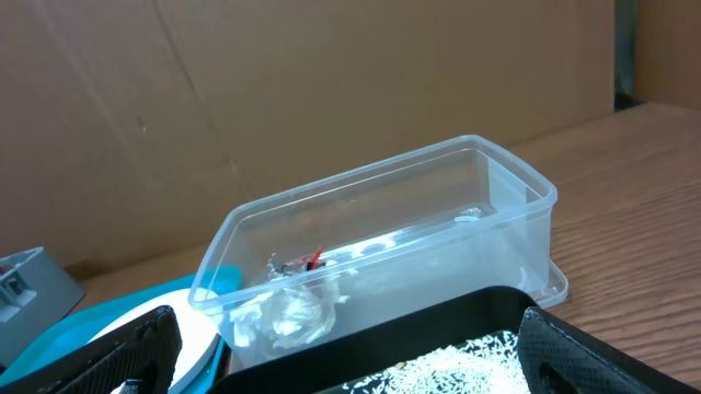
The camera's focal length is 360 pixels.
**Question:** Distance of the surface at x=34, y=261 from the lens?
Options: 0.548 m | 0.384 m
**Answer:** 0.548 m

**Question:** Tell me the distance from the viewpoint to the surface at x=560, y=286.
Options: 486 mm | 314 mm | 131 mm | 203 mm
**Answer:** 314 mm

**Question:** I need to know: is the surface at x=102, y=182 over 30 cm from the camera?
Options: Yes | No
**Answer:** Yes

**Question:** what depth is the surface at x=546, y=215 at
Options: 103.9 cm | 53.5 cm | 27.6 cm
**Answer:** 27.6 cm

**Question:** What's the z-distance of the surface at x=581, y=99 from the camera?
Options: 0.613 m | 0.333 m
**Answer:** 0.613 m

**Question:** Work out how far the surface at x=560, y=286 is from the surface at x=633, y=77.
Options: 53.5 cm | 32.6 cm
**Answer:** 53.5 cm

